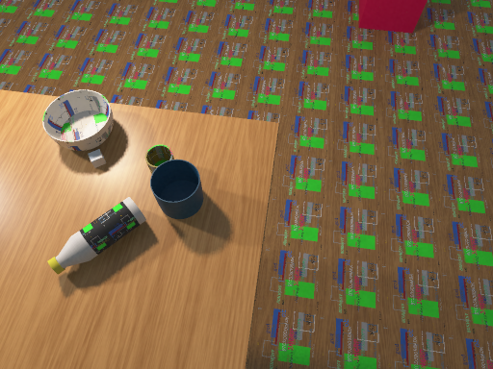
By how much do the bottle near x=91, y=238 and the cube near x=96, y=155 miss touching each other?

5 inches

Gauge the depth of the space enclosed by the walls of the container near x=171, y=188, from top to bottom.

3 inches

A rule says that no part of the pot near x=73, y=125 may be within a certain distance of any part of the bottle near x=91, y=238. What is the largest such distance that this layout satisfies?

6 inches

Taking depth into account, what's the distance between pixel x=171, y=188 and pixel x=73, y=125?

11 inches

